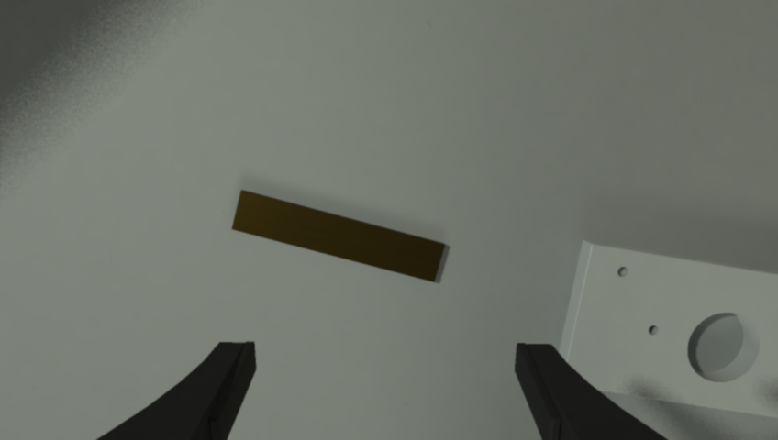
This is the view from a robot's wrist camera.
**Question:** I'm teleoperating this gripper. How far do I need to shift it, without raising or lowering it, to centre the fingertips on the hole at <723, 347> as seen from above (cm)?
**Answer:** 21 centimetres

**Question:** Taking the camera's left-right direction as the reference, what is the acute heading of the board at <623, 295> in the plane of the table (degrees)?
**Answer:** 9°

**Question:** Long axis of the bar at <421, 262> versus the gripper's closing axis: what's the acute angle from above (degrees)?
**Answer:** 15°

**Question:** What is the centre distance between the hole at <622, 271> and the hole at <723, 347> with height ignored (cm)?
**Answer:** 8 centimetres

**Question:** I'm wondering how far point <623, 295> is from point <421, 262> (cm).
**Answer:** 11 centimetres

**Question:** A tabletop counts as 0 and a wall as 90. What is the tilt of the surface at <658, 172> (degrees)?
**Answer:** 0°

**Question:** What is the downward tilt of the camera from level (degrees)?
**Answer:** 82°

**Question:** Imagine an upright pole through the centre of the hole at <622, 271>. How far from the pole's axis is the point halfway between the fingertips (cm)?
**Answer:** 14 centimetres

